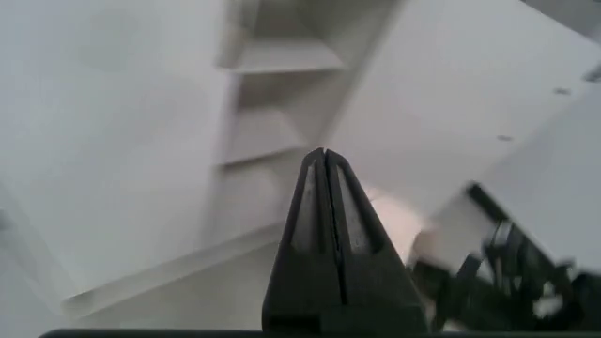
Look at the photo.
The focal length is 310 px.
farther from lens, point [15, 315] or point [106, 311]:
Point [106, 311]
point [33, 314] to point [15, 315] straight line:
15 mm
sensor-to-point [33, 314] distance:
346 mm
